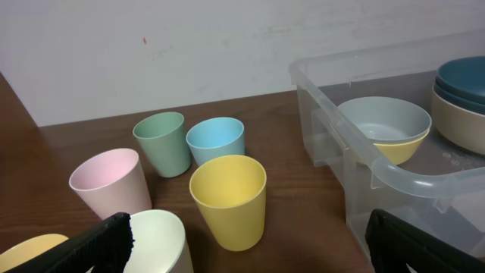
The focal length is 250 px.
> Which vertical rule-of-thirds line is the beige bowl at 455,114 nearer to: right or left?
Right
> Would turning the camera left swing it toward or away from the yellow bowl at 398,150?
Away from
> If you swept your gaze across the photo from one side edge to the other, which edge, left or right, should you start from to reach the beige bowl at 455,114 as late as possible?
Left
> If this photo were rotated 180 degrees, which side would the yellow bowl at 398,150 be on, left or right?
Left
